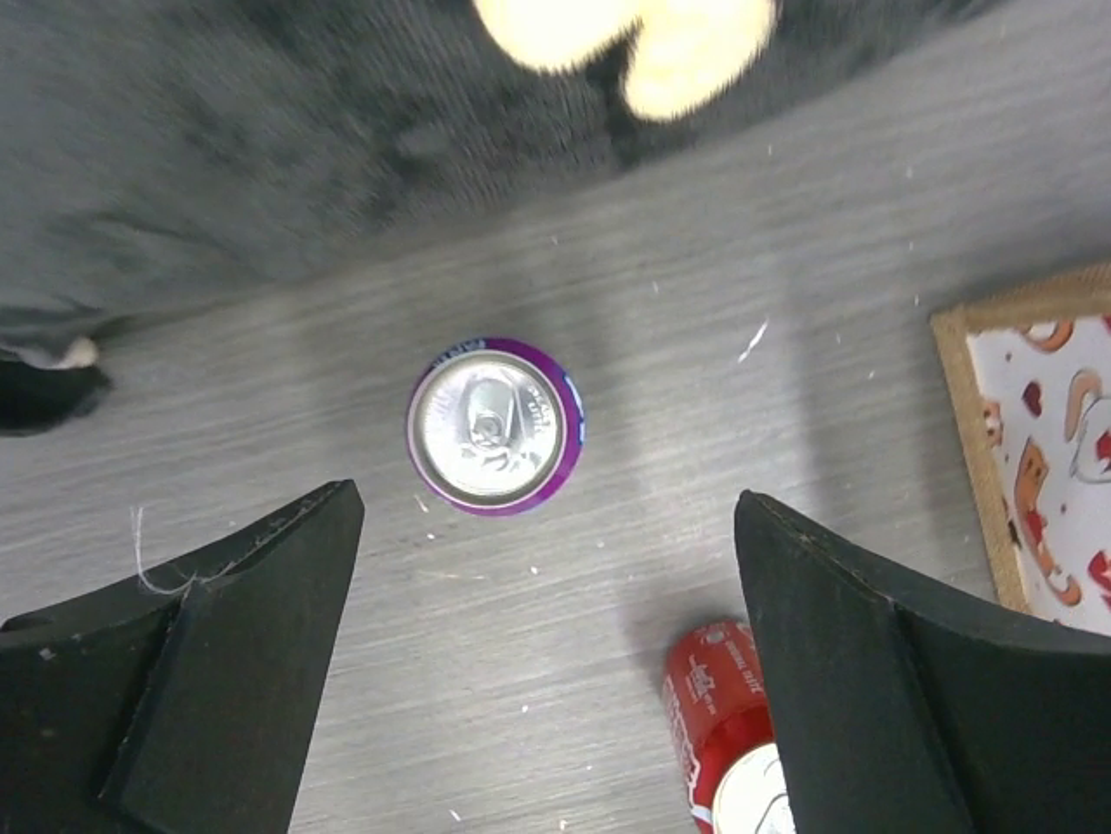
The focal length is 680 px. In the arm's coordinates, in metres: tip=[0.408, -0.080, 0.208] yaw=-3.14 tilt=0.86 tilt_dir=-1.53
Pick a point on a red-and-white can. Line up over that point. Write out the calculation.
Red-and-white can: pixel (716, 702)
Where the gripper would land: (559, 464)
Gap right in the image ≈ 0.061 m
Gap up in the image ≈ -0.093 m
Image right, in the arm's axes = (cos(yaw), sin(yaw)) = (cos(-3.14), sin(-3.14)) = (-1.000, -0.002)
Image up, in the arm's axes = (-sin(yaw), cos(yaw)) = (0.002, -1.000)
Move = gap right × image right + gap up × image up = 0.061 × (-1.000, -0.002) + (-0.093) × (0.002, -1.000) = (-0.061, 0.093) m
New position = tip + move = (0.408, -0.080) + (-0.061, 0.093) = (0.347, 0.013) m
Length of the move = √((-0.061)² + 0.093²) = 0.111 m
Lined up before moving (within 0.02 m)? 0.111 ≥ 0.02, so no
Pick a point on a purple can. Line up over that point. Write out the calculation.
Purple can: pixel (495, 424)
Where the gripper would land: (559, 464)
Gap right in the image ≈ -0.021 m
Gap up in the image ≈ 0.014 m
Image right, in the arm's axes = (cos(yaw), sin(yaw)) = (cos(-3.14), sin(-3.14)) = (-1.000, -0.002)
Image up, in the arm's axes = (-sin(yaw), cos(yaw)) = (0.002, -1.000)
Move = gap right × image right + gap up × image up = -0.021 × (-1.000, -0.002) + 0.014 × (0.002, -1.000) = (0.021, -0.014) m
New position = tip + move = (0.408, -0.080) + (0.021, -0.014) = (0.429, -0.094) m
Length of the move = √(0.021² + (-0.014)²) = 0.025 m
Lined up before moving (within 0.02 m)? 0.025 ≥ 0.02, so no
